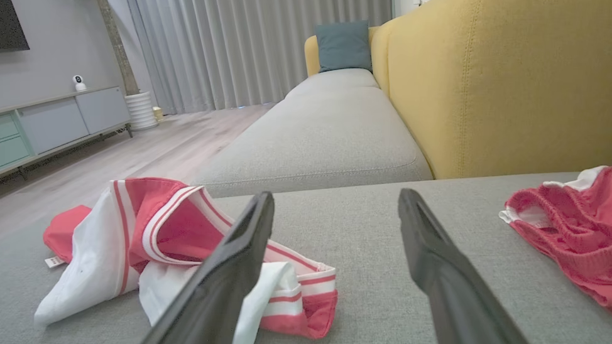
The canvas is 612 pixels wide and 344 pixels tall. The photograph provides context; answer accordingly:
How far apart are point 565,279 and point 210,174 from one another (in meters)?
0.66

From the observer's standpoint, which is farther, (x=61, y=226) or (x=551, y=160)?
(x=551, y=160)

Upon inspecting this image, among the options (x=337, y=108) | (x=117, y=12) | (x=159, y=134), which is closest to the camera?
(x=337, y=108)

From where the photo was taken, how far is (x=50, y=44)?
2727 mm

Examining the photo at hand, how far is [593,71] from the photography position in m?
0.45

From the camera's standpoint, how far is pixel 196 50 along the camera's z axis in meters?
3.80

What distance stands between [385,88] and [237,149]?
1075 millimetres

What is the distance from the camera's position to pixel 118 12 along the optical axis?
3.46m

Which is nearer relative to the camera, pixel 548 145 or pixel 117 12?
pixel 548 145

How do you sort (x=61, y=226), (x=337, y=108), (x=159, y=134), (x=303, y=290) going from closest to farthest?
(x=303, y=290) → (x=61, y=226) → (x=337, y=108) → (x=159, y=134)

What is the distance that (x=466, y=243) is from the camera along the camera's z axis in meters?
0.29

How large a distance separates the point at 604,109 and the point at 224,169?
743 millimetres

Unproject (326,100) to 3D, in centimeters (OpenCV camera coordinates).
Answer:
(8.3, -28.8, 124.4)

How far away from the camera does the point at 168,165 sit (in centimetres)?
205.8

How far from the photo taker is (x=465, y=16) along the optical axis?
19.47 inches

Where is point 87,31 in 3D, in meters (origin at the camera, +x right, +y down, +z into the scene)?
(-2.105, -1.353, 3.107)

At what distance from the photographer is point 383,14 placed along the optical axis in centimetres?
337.0

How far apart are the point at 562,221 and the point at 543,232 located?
0.02 m

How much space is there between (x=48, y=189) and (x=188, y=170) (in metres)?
0.91

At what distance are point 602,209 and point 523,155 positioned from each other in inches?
11.55

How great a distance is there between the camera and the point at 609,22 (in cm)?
42.5

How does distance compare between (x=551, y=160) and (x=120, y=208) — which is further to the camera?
(x=551, y=160)

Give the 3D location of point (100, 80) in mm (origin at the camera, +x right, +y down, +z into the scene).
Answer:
(-2035, -909, 3221)
